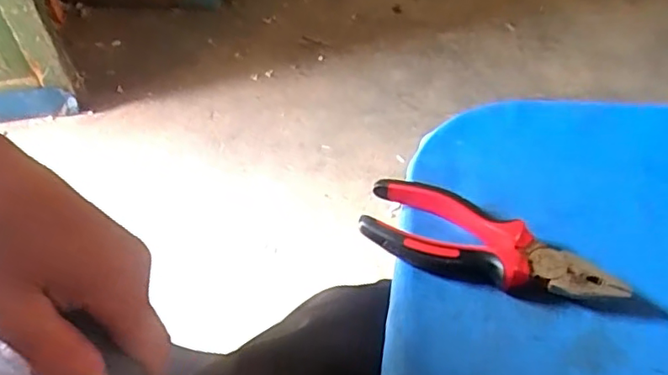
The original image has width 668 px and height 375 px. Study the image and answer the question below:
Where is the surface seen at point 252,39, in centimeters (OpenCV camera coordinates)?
(-23.4, -42.5, 165.6)

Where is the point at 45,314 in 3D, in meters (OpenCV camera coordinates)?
(-0.129, 0.057, 0.257)

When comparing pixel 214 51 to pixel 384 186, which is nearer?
pixel 384 186

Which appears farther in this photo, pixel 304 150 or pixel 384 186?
pixel 304 150

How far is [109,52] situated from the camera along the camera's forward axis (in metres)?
1.664

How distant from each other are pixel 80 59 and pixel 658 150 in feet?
5.400

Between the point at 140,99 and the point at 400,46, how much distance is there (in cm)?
72.5

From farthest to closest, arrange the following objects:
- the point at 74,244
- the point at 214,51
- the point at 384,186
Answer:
the point at 214,51 > the point at 384,186 > the point at 74,244

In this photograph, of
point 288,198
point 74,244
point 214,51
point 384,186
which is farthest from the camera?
point 214,51

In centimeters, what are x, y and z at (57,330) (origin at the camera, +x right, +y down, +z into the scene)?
(-12.4, 6.4, 25.7)

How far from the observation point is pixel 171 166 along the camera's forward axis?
134.8cm

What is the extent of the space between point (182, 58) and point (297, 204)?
671 millimetres

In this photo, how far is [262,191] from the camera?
4.015 feet

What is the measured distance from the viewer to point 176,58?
1605 mm

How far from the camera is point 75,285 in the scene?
0.839ft

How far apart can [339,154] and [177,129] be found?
1.303 ft

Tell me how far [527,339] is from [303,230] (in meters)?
0.839

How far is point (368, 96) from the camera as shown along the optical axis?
1461 mm

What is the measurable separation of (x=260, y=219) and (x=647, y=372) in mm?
959

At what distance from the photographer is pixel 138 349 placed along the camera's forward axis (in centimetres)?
27.6

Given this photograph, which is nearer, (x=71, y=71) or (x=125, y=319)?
(x=125, y=319)

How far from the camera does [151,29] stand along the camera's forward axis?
1.690m

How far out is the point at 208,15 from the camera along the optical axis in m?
1.699
